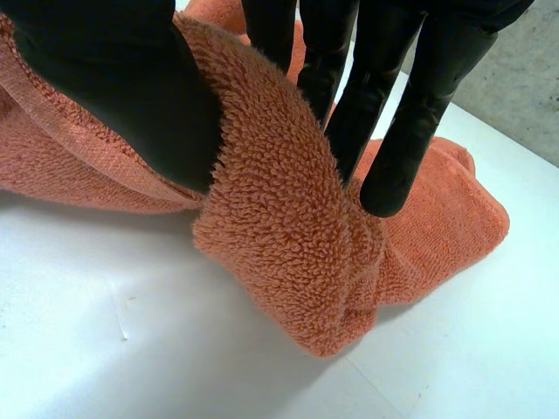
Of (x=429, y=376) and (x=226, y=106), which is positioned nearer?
(x=226, y=106)

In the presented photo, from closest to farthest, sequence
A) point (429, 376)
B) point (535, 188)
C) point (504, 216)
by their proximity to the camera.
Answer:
point (429, 376) < point (504, 216) < point (535, 188)

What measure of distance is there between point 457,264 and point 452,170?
8.3 cm

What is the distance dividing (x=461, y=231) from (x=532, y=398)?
107 mm

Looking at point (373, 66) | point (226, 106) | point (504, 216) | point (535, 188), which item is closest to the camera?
point (226, 106)

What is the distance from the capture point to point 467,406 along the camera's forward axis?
17.9 centimetres

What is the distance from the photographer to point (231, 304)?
0.169 meters

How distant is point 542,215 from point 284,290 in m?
0.397

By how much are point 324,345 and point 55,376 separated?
0.103 meters

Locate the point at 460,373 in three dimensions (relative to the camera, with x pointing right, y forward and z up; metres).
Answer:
(0.104, 0.192, -0.094)

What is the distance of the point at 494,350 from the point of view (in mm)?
212

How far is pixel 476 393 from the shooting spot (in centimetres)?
18.7

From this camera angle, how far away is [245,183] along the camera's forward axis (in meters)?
0.096

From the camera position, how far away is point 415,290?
0.204m

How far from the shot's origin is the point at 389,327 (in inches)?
7.65

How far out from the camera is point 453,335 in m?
0.208

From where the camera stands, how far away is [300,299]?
0.118m

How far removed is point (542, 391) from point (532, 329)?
0.044 m

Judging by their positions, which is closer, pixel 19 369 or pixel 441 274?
pixel 19 369

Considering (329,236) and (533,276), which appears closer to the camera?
(329,236)

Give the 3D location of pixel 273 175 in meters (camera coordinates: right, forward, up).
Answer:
(-0.001, 0.096, 0.009)

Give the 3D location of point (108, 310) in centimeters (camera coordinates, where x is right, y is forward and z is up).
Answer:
(-7.4, 15.0, -4.6)

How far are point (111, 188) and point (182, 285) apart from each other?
2.28 inches
